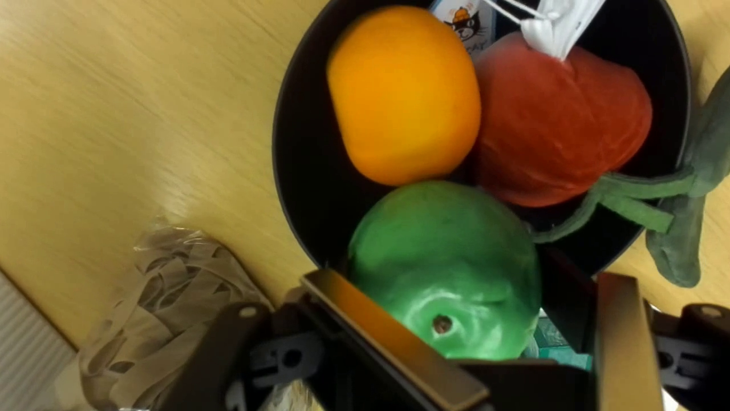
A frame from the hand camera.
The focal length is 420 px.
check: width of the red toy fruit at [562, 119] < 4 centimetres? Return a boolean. false
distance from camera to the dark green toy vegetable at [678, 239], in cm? 19.1 centimetres
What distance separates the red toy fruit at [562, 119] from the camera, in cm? 16.1 centimetres
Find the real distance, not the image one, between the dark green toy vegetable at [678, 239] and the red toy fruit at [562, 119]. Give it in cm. 8.8 centimetres
